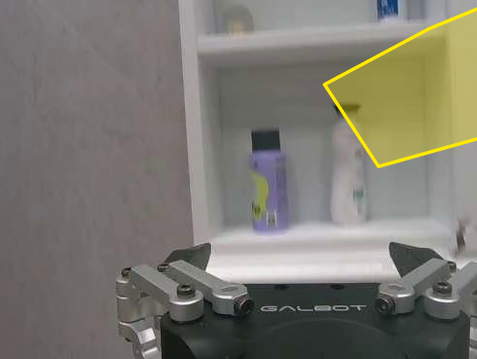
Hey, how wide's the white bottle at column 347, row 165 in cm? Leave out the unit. 3.7
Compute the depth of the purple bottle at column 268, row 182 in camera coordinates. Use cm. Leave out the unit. 44.1
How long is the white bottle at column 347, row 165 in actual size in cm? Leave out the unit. 14.2
